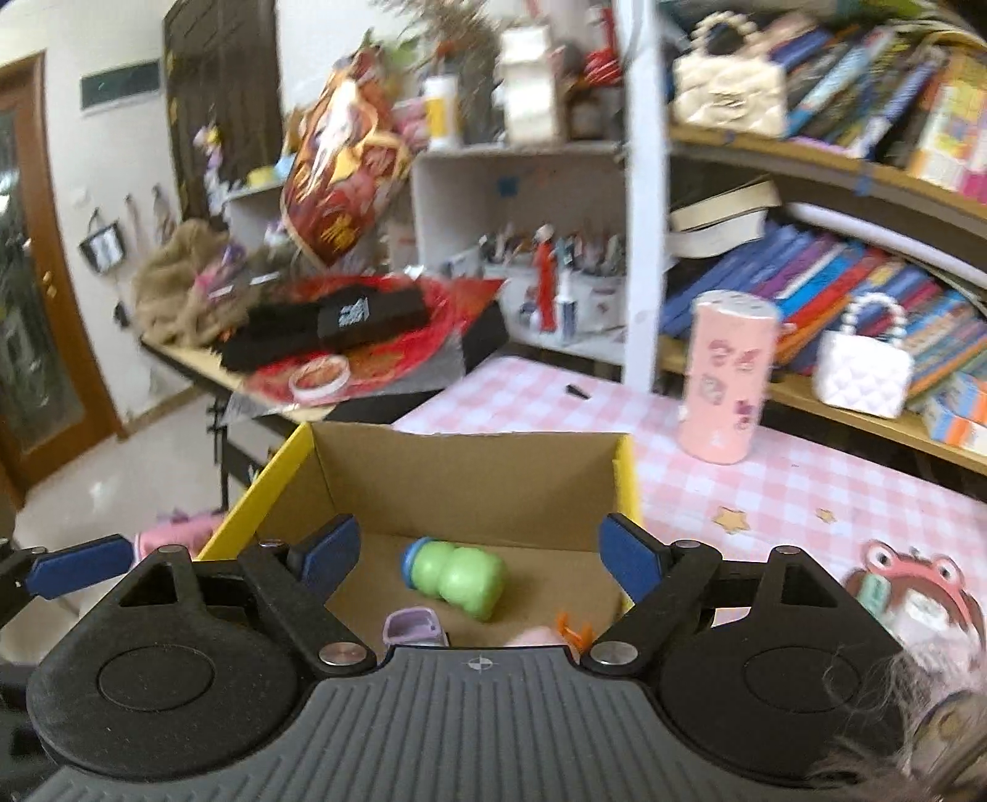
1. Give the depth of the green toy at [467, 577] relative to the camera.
Somewhere near 29.9 cm.
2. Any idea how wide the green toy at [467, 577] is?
I'd estimate 4.1 cm.
